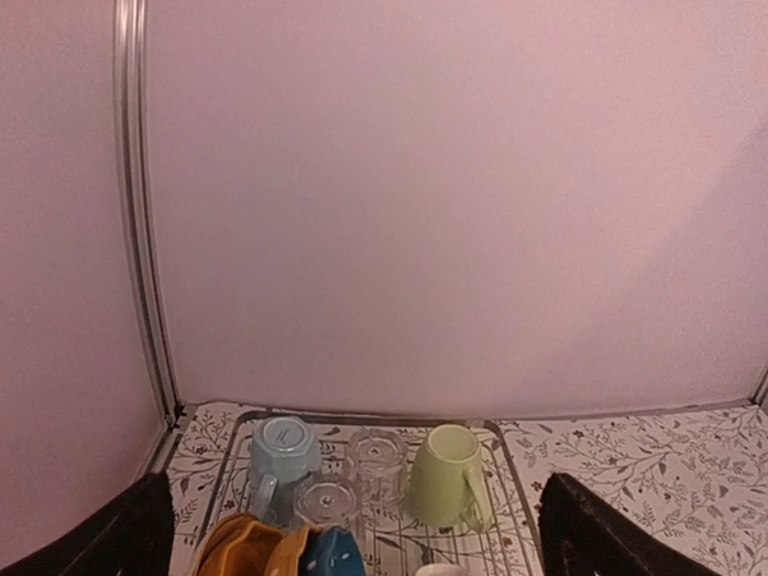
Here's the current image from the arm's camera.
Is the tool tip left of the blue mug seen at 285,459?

no

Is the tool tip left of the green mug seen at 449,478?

yes

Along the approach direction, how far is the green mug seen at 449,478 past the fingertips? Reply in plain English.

In the pointing direction, the distance still to close between the jaws and the green mug seen at 449,478 is 21.7 centimetres.

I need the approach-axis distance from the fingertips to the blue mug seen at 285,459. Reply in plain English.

Moving straight along its axis, the tool tip reaches the level of the blue mug seen at 285,459 after 22.0 centimetres.

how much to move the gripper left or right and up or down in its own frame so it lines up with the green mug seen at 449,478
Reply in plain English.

In the gripper's own frame, pointing the fingers straight at the green mug seen at 449,478 calls for a shift of 9.3 centimetres right and 26.4 centimetres down.

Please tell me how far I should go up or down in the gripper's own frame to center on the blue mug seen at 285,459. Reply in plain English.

The up/down move of the end effector in its own frame that lines it up with the blue mug seen at 285,459 is 23.7 centimetres down.

